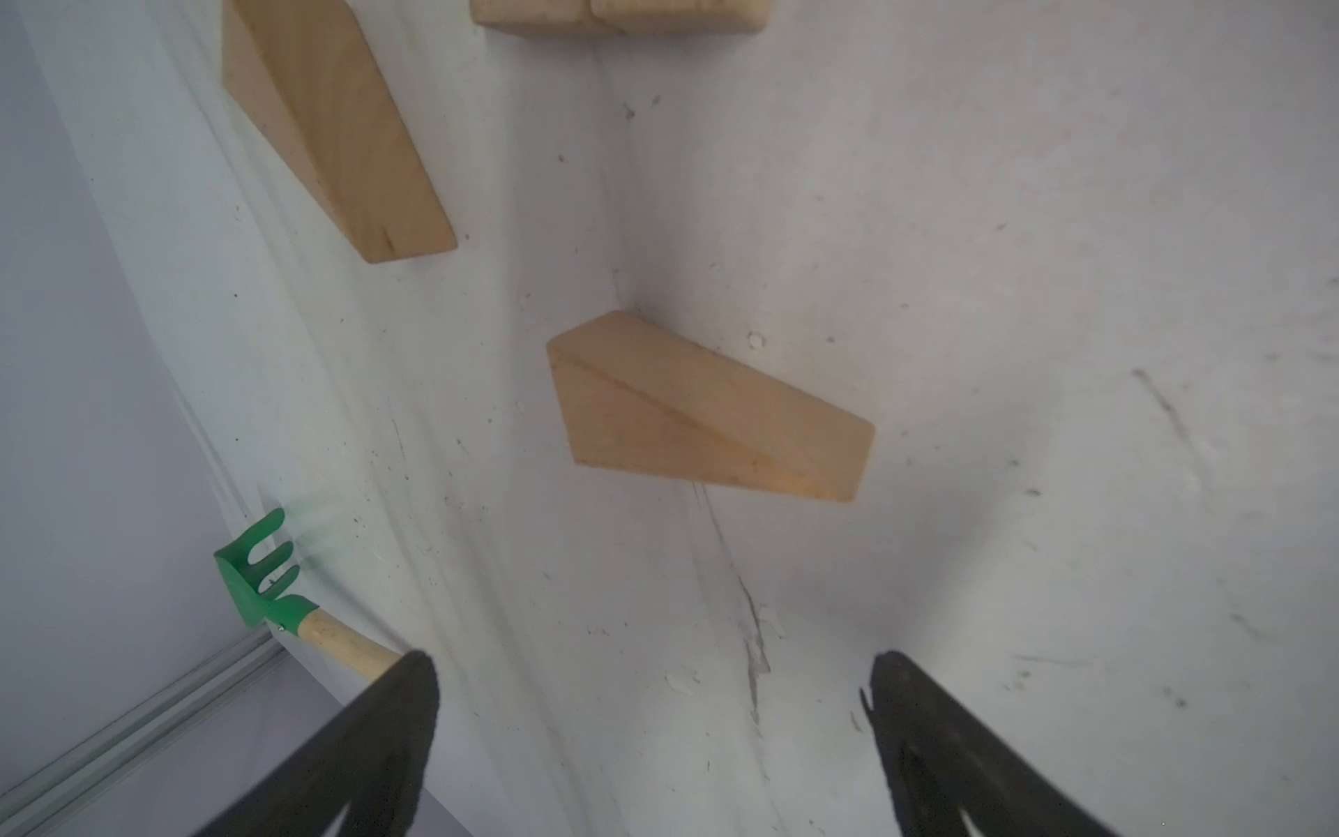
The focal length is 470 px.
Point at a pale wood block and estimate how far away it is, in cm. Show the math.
Location: (667, 411)
Edge pixels: (554, 381), (873, 427)
Span in pixels = √((873 - 554)² + (427 - 381)²) = 322 px
Physical span ≈ 6.6 cm
Distance from the camera = focal length × physical span / span in pixels = 470 × 6.6 / 322 = 9.6 cm
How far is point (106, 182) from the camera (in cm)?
26.3
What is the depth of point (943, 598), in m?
0.105
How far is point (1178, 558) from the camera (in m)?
0.080
